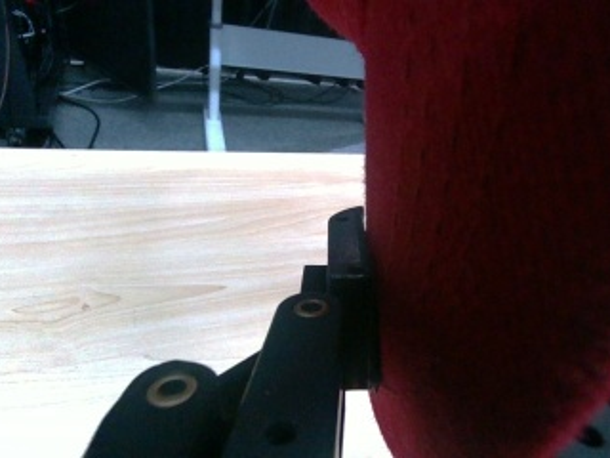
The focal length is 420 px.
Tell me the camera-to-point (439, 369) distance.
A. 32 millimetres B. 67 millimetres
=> B.
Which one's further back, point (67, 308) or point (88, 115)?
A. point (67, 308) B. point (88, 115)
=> B.
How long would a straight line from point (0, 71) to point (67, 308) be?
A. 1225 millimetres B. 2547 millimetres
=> A.
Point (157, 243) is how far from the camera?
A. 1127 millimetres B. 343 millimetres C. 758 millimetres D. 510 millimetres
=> B.
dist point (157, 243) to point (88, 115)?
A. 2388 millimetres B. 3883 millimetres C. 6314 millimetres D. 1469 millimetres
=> D.
